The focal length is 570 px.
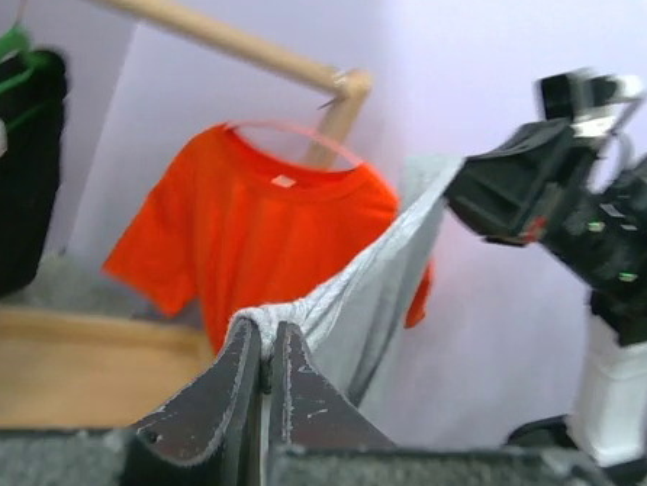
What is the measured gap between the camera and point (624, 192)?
1.495ft

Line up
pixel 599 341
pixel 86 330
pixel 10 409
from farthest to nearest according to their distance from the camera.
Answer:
pixel 86 330 → pixel 10 409 → pixel 599 341

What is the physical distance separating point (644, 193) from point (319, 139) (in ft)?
1.354

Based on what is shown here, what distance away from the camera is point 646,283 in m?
0.480

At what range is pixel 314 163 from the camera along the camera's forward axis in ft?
2.548

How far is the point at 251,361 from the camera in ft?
0.356

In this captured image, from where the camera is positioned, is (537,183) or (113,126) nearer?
(537,183)

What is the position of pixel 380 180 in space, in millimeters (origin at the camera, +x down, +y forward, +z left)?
(-72, 668, -66)

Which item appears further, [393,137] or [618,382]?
[393,137]

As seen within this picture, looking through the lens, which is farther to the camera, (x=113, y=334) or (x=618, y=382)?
(x=113, y=334)

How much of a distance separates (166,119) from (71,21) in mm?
210

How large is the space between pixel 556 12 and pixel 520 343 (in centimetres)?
45.4

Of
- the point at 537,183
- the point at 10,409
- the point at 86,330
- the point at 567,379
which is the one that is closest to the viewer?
the point at 537,183

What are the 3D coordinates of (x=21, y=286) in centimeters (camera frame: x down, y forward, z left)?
(7.4, 93.9, 51.6)

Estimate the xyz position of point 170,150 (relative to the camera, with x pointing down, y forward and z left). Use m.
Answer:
(-0.163, 0.996, 0.270)

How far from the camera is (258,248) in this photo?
0.767 meters

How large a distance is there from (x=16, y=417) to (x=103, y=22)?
0.622 meters

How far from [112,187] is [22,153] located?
0.421 m

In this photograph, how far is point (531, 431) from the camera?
0.653m

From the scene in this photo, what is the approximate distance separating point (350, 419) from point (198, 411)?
0.023 m

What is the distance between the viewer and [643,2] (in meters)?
0.706

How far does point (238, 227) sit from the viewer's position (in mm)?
805

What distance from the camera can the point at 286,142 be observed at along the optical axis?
898mm
